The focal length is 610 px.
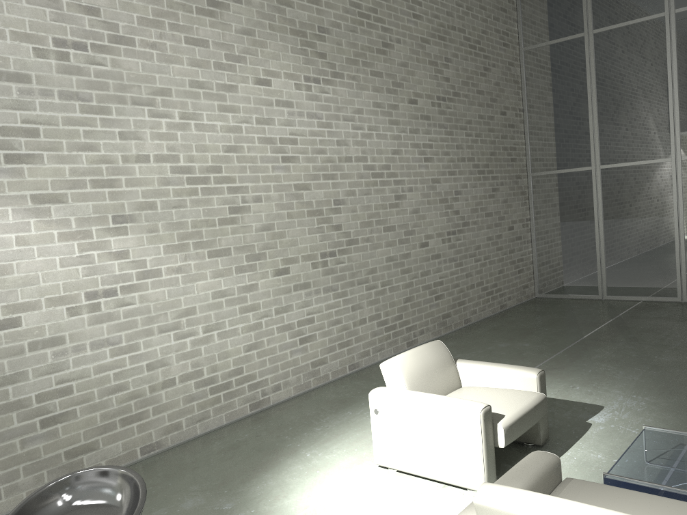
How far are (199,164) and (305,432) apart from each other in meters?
2.34

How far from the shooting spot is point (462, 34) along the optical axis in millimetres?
8285

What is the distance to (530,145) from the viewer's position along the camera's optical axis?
9.71 metres

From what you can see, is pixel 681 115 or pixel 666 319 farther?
pixel 681 115

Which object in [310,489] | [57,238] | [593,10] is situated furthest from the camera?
[593,10]

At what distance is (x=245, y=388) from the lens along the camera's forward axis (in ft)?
17.5

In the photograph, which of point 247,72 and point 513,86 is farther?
point 513,86

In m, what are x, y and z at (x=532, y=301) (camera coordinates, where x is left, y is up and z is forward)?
(-3.01, -0.70, 9.63)

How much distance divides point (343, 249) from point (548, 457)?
3.84 m

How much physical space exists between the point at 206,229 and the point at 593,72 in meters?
6.69

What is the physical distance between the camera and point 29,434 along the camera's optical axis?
3963mm

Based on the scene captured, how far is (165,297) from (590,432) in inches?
131

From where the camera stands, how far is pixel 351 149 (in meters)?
6.47

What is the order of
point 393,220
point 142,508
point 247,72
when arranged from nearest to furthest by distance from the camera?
1. point 142,508
2. point 247,72
3. point 393,220

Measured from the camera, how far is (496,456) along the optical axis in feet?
13.3

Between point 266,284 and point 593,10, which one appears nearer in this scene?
point 266,284

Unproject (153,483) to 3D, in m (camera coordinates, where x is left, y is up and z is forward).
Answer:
(1.30, -1.54, 4.14)

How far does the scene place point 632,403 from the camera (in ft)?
15.8

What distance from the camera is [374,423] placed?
3.99 metres

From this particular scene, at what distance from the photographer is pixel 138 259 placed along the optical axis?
4570mm

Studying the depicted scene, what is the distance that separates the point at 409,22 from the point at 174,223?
419 cm

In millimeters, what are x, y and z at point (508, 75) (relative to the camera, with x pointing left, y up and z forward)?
(-2551, 2809, 9345)

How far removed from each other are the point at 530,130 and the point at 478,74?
1.60 metres
